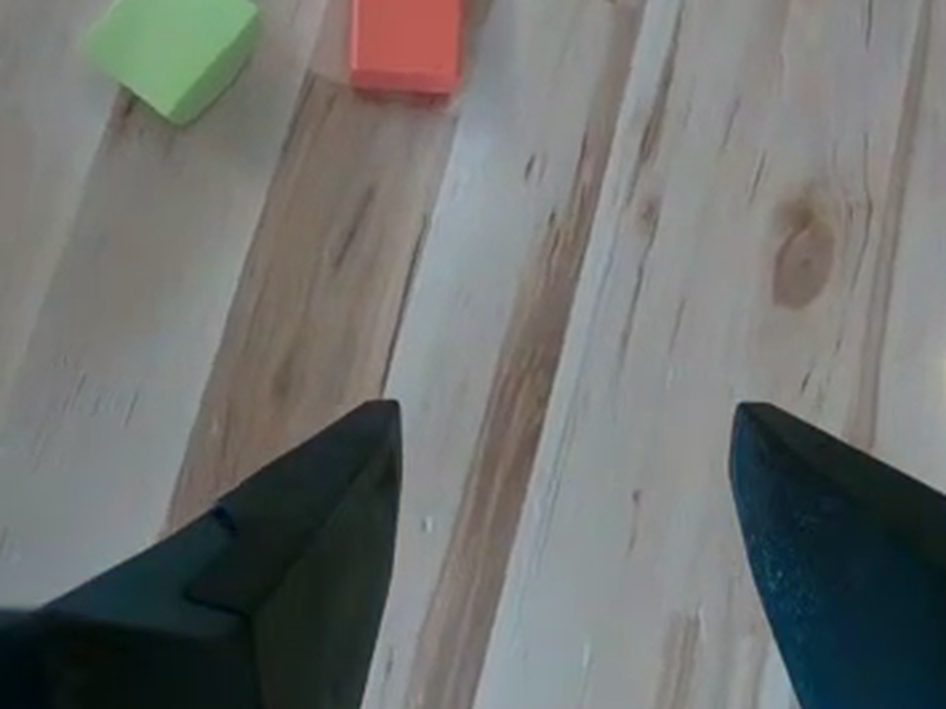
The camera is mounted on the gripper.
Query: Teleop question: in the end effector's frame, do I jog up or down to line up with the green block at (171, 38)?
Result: up
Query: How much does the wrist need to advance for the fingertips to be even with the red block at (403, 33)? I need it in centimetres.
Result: ~14.3 cm
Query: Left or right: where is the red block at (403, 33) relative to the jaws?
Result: left
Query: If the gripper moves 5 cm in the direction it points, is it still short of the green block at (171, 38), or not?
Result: yes
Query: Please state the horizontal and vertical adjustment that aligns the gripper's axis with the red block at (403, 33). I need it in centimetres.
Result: 3.7 cm left / 4.3 cm up
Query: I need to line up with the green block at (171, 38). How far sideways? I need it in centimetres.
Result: 9.3 cm left
